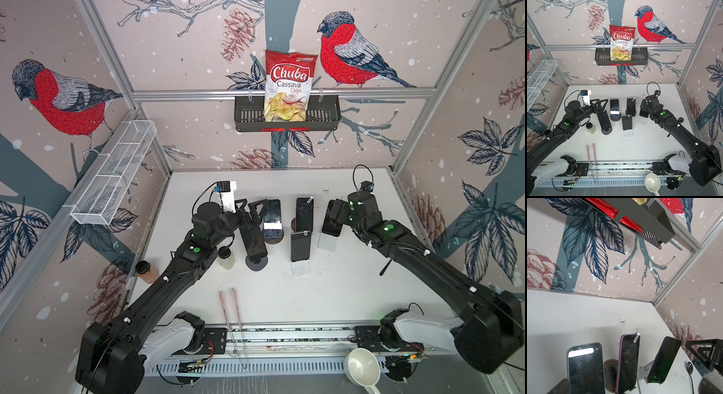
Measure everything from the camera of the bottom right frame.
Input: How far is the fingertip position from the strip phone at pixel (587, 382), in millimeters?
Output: ~200 millimeters
